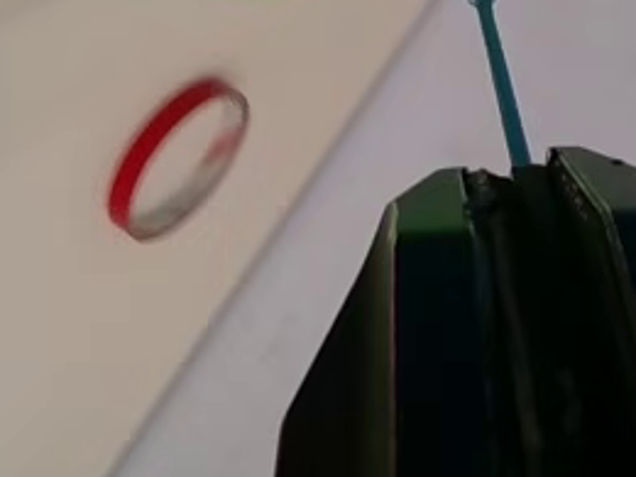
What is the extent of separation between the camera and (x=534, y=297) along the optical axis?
0.236 feet

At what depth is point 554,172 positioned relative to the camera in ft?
0.273

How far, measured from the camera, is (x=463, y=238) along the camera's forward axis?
0.073 metres

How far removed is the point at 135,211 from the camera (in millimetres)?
461

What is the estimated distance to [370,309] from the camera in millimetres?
70

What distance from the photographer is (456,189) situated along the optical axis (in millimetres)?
83

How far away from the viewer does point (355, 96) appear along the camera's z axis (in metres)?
0.602
